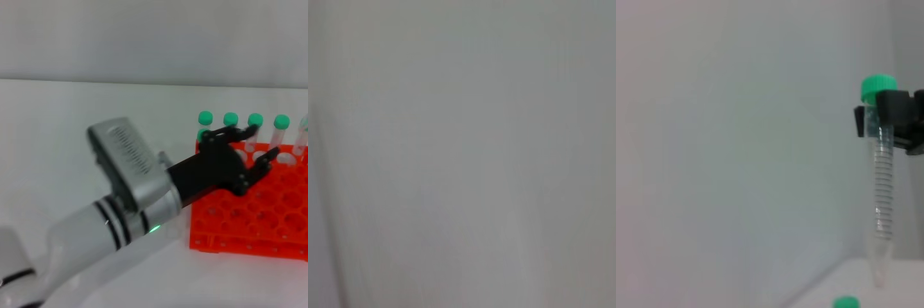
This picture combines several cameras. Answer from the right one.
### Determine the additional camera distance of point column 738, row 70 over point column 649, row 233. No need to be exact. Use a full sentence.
Behind point column 649, row 233, at a greater camera distance, sits point column 738, row 70, by 10 cm.

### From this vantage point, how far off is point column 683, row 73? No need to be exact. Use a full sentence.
The z-distance from the camera to point column 683, row 73 is 45 cm.

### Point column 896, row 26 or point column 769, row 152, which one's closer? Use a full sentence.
Of point column 896, row 26 and point column 769, row 152, the one nearer the lens is point column 769, row 152.

